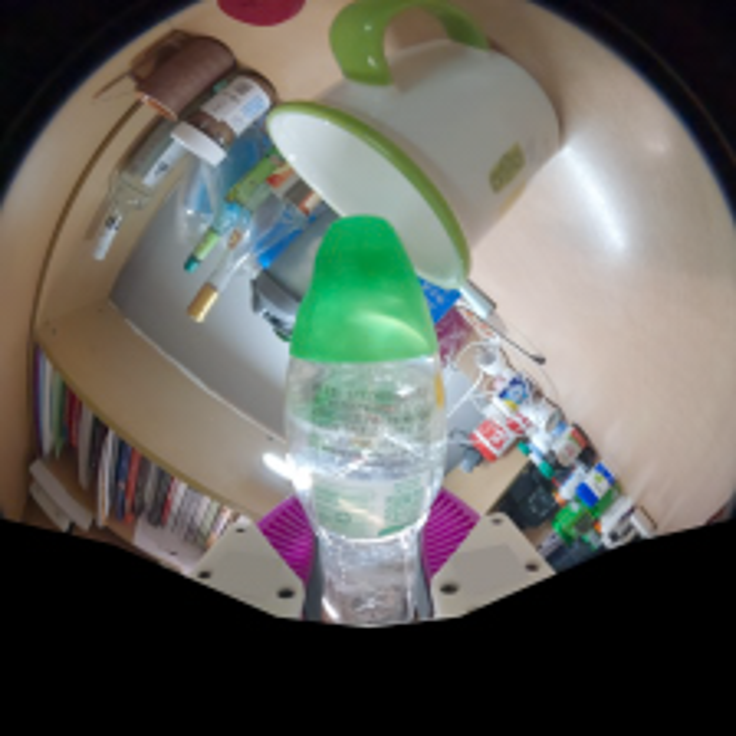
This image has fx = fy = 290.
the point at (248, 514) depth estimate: 13.8 inches.
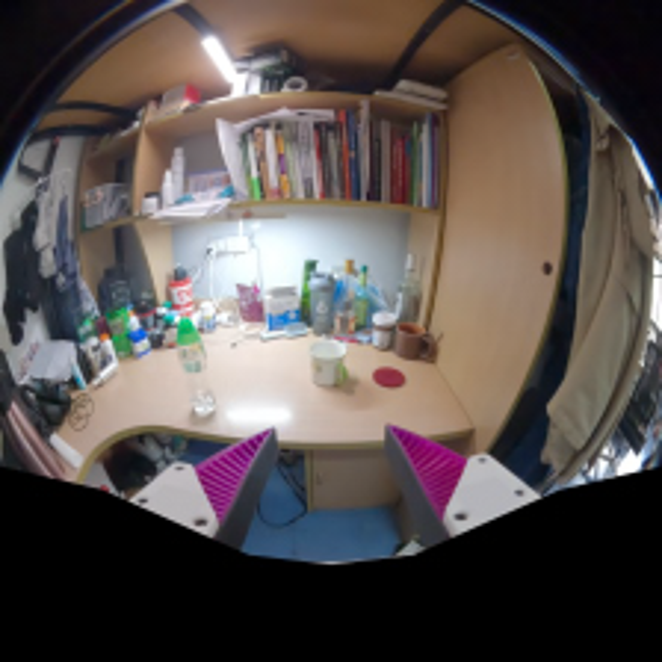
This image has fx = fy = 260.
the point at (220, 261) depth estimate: 41.4 inches.
